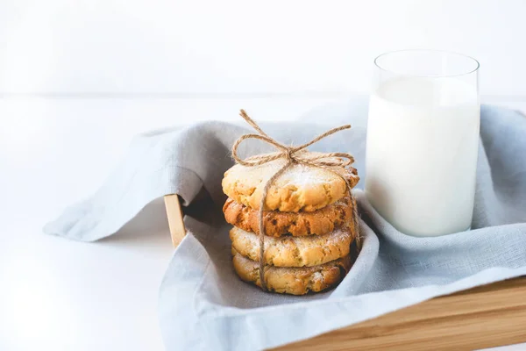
Lengthwise, the top cookie seen at x=287, y=186 comes in at around 3.1in.
Physically, the glass seen at x=424, y=141 is about 4.5in in length.
The distance from the camera to the glass seen at x=424, y=141 is 23.6in.
To fit around the stack of cookie seen at x=291, y=225, the fingers should spread 3.6in.
The glass seen at x=424, y=141 has a width of 2.7in.
